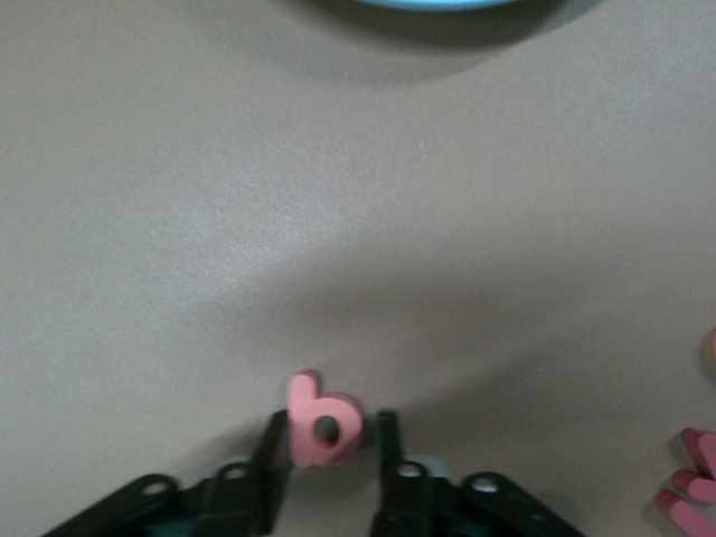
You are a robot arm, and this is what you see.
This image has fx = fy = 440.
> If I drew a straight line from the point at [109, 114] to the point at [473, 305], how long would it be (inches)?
6.0 in
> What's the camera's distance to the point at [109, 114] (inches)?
6.2 in
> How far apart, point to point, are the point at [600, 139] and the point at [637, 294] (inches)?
2.4 in
